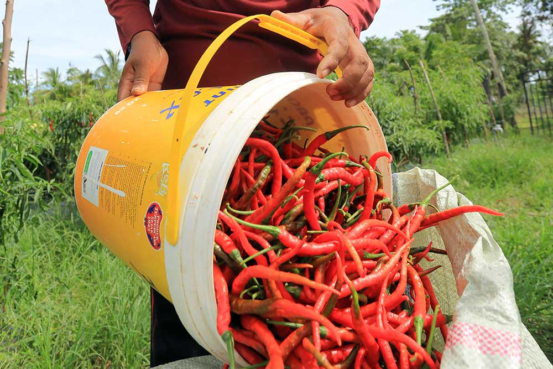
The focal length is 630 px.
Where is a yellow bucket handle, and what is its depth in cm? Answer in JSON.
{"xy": [188, 94], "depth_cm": 68.4}
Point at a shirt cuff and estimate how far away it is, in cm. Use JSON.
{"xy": [135, 26], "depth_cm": 99.0}
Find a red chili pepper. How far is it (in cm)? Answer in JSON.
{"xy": [275, 277], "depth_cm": 70.8}
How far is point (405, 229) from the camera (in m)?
0.844
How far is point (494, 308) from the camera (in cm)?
68.4
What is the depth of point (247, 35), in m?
0.982
